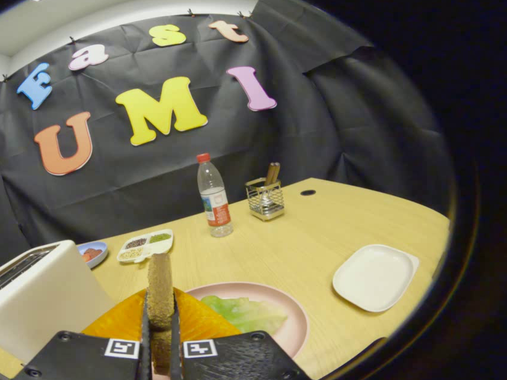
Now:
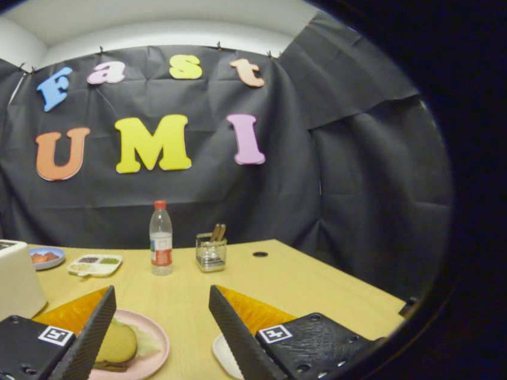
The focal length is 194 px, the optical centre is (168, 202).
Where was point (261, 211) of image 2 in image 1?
[289, 157]
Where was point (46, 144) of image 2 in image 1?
[47, 140]
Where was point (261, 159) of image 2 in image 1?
[273, 103]
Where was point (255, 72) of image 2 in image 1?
[235, 30]
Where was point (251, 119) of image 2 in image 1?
[250, 69]
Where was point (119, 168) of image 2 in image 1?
[134, 141]
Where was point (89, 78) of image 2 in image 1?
[70, 66]
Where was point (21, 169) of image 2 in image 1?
[28, 174]
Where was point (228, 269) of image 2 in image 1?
[288, 212]
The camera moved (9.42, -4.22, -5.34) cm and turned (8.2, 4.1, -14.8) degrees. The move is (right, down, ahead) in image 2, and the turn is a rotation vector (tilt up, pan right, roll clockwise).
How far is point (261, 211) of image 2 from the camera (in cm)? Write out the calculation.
Same point in image 1: (289, 157)
Lens distortion: too large to triangulate
Depth ≈ 93.2 cm
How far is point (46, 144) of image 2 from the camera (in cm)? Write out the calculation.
Same point in image 1: (47, 140)
Lens distortion: too large to triangulate
Depth ≈ 86.4 cm
